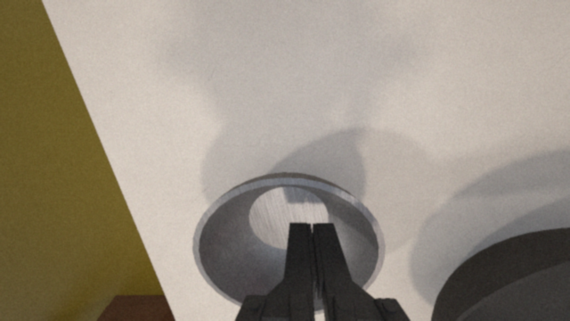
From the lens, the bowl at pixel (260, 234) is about 14.0 centimeters away.
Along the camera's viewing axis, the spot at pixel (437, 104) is 10.7 centimeters out.
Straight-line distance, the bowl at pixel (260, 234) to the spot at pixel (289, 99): 8.4 centimeters.
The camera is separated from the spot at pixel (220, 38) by 9.7 centimeters.
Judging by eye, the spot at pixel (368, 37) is 9.6 centimeters from the camera.
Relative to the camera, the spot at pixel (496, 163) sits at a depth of 11.9 centimeters.
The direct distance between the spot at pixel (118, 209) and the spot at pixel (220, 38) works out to 136.9 centimeters.
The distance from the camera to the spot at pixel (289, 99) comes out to 10.8 centimeters.
